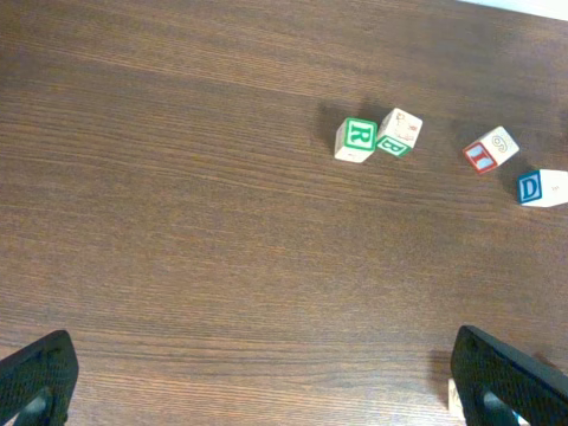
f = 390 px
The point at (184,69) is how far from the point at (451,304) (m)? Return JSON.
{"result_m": 0.35}

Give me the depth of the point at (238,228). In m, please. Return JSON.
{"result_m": 0.36}

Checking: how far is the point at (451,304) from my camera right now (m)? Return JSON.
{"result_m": 0.37}

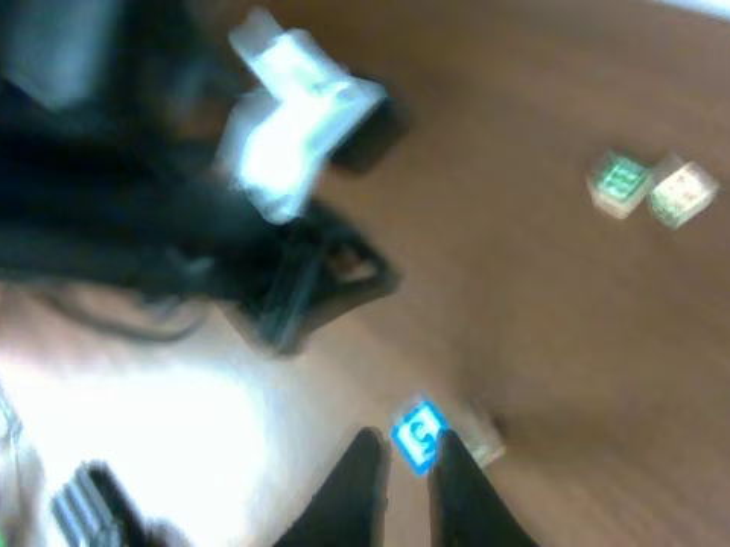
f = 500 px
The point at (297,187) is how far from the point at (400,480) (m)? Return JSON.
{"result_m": 0.30}

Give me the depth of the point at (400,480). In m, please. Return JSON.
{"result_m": 0.42}

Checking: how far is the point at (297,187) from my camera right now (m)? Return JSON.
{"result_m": 0.22}

